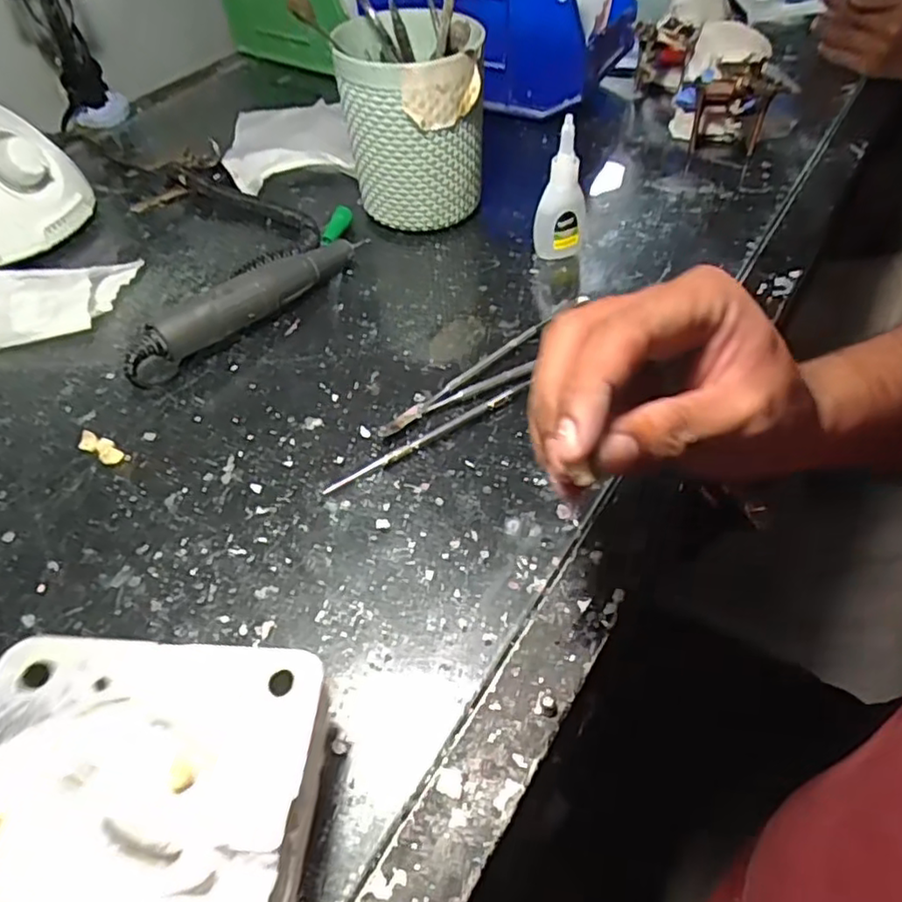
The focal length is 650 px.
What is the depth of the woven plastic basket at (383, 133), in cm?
44.3
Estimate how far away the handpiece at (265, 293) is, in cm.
41.5
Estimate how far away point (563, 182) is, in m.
0.415
